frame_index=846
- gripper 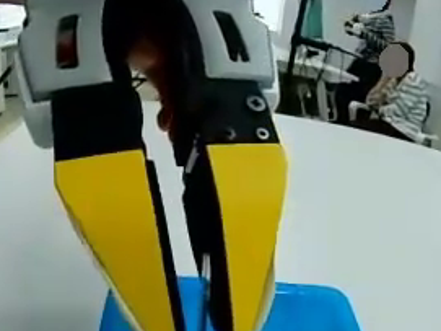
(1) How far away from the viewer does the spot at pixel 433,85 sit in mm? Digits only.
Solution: 1934
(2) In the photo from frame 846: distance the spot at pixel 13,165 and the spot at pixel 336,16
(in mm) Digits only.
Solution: 1788
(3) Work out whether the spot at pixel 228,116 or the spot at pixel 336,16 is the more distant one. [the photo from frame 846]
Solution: spot at pixel 336,16
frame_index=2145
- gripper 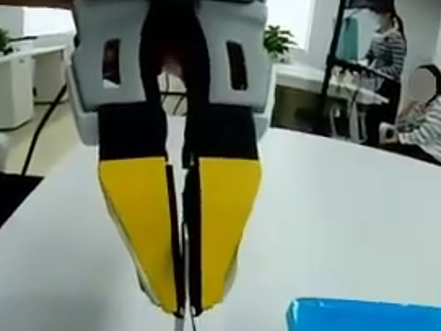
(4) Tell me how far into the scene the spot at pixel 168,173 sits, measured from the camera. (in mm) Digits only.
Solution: 106
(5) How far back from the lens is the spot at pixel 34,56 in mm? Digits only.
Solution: 3190
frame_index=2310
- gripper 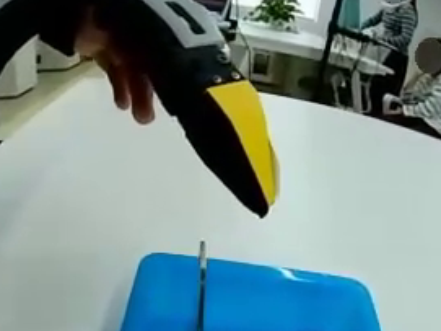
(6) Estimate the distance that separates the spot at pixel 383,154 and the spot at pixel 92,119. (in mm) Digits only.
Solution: 442
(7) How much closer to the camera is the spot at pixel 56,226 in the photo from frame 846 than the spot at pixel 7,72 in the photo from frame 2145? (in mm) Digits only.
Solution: 2487
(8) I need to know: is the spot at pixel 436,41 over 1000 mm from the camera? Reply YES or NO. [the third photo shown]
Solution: YES.
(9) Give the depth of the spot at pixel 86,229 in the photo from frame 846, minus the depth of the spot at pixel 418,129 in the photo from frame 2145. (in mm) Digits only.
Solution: -1823
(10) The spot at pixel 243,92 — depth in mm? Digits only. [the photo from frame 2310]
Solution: 125
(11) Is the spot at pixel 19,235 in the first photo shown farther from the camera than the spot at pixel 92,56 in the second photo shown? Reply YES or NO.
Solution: YES.
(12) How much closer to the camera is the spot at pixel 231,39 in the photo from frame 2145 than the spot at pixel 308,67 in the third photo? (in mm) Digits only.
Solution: 2459
